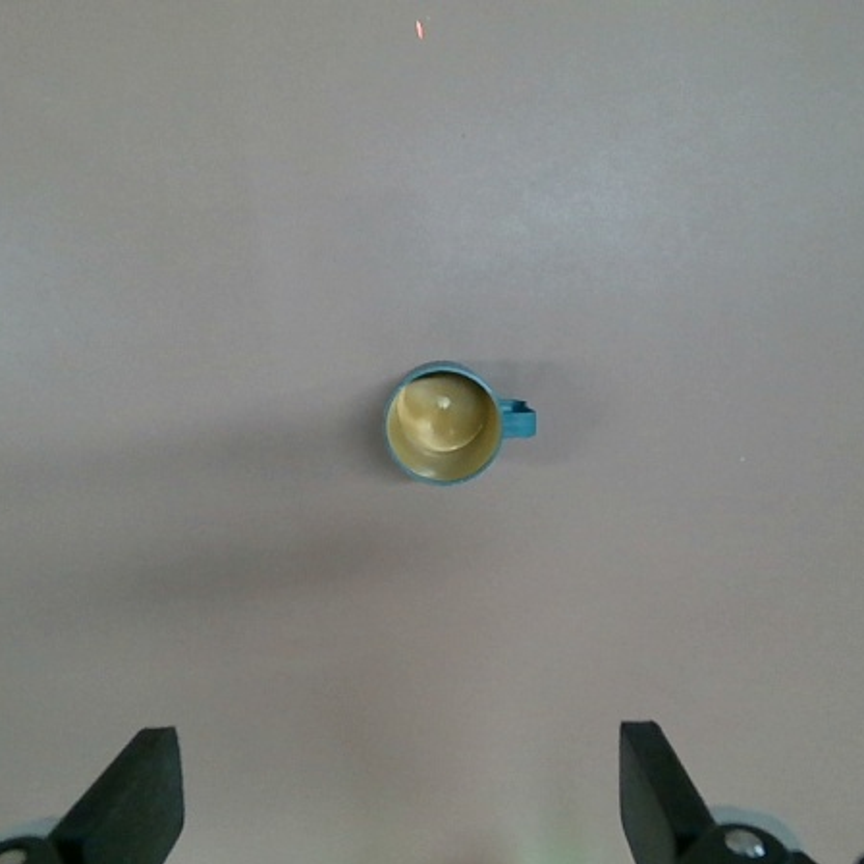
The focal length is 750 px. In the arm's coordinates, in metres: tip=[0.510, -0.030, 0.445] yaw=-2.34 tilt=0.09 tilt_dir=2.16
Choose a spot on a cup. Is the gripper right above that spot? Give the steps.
Cup: pixel (448, 423)
Where the gripper would land: (441, 428)
Offset right in the image ≈ 0.006 m
Offset up in the image ≈ 0.004 m
Image right, in the arm's axes = (cos(yaw), sin(yaw)) = (cos(-2.34), sin(-2.34)) = (-0.696, -0.718)
Image up, in the arm's axes = (-sin(yaw), cos(yaw)) = (0.718, -0.696)
Move = offset right × image right + offset up × image up = 0.006 × (-0.696, -0.718) + 0.004 × (0.718, -0.696) = (-0.001, -0.007) m
New position = tip + move = (0.510, -0.030) + (-0.001, -0.007) = (0.509, -0.037) m
Distance to move = √((-0.001)² + (-0.007)²) = 0.007 m
Lined up (within 0.02 m)? 0.007 < 0.02, so yes
